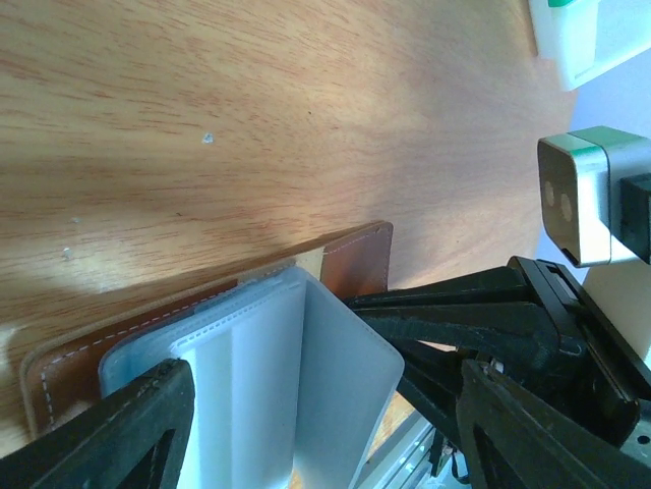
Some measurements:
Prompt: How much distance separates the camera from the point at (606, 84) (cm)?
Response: 58.4 cm or so.

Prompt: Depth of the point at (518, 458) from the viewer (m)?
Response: Estimated at 0.065 m.

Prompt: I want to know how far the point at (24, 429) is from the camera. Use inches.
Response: Approximately 3.5 in.

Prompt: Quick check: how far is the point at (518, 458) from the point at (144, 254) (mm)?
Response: About 91 mm apart.

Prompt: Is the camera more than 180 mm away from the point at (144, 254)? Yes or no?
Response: no

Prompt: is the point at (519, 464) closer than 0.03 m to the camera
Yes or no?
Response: no

